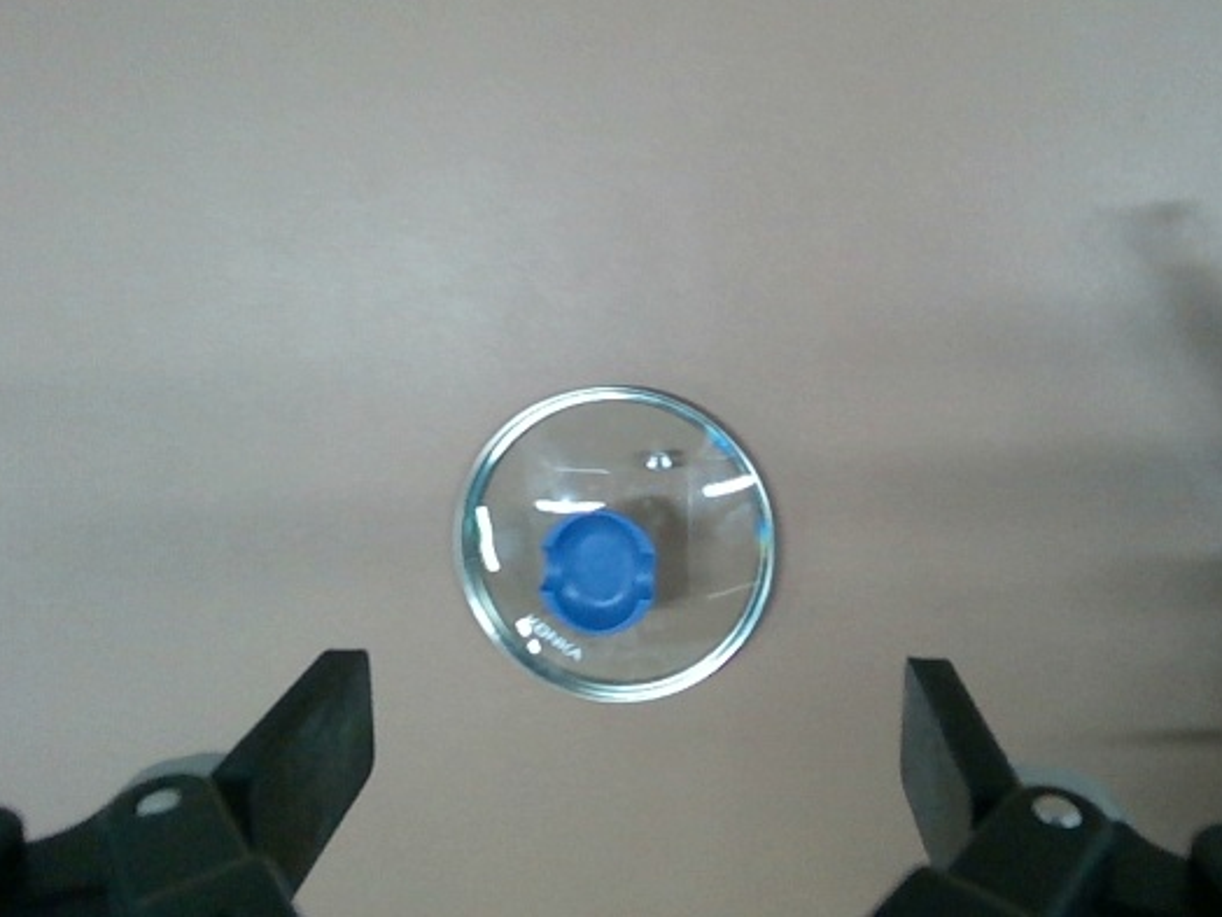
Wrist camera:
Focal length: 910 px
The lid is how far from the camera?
439 mm.
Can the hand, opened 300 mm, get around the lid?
Yes.
